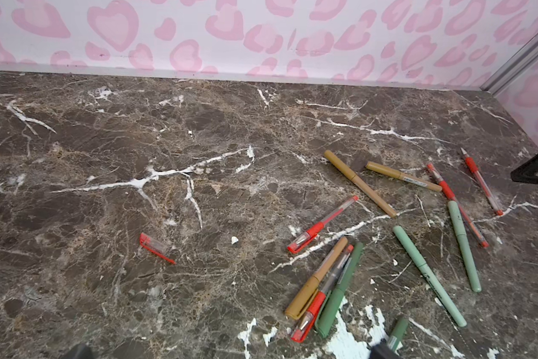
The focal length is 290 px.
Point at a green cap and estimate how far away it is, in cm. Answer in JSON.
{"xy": [325, 320], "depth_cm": 32.9}
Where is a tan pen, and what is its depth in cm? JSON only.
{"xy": [330, 156], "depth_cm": 46.4}
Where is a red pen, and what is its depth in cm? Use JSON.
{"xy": [436, 176], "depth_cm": 50.1}
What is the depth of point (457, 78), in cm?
70.1
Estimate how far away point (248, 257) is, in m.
0.359
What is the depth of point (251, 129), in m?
0.470
